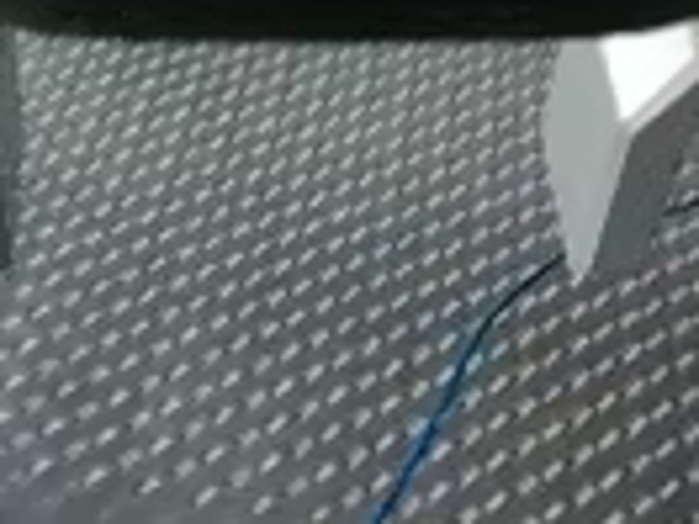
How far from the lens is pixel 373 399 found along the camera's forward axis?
0.611 m

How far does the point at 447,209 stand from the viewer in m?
0.709

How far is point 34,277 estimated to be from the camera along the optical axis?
0.643 metres

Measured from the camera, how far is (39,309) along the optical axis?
629 mm

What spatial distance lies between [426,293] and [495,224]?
5.9cm

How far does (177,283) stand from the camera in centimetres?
65.1

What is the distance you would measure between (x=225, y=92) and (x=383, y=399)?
0.698 feet

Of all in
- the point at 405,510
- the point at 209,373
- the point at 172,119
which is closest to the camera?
the point at 405,510

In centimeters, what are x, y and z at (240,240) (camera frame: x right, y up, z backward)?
(-4.5, 0.9, -67.6)

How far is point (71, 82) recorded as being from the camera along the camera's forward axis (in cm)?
75.4

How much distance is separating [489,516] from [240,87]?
0.277 metres

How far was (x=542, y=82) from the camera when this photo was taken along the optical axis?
79.3cm

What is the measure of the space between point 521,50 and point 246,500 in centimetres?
33.7

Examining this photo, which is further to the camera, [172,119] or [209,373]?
[172,119]

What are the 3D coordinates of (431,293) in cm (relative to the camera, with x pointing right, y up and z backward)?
(3.3, -1.3, -66.3)

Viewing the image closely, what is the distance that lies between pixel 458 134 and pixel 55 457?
0.892 ft

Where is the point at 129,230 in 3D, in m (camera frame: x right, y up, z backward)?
(-0.092, 0.013, -0.674)

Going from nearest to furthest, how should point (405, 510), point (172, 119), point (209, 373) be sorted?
point (405, 510), point (209, 373), point (172, 119)

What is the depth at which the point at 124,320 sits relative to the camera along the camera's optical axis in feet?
2.062

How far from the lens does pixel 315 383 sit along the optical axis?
24.19 inches

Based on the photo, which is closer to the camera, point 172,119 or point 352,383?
point 352,383

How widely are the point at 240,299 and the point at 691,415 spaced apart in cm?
17.6
